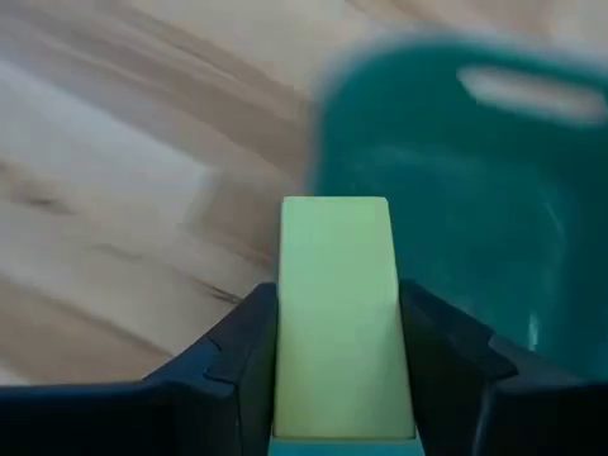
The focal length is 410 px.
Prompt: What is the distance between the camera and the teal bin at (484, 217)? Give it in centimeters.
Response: 19.6 cm.

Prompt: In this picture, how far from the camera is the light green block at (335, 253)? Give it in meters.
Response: 0.098 m.

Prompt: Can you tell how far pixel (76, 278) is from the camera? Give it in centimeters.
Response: 19.2 cm.

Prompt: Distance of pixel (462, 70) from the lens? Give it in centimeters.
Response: 19.6 cm.

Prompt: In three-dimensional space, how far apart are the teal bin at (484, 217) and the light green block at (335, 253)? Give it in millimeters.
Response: 125 mm.

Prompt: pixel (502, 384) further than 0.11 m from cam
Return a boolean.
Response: False

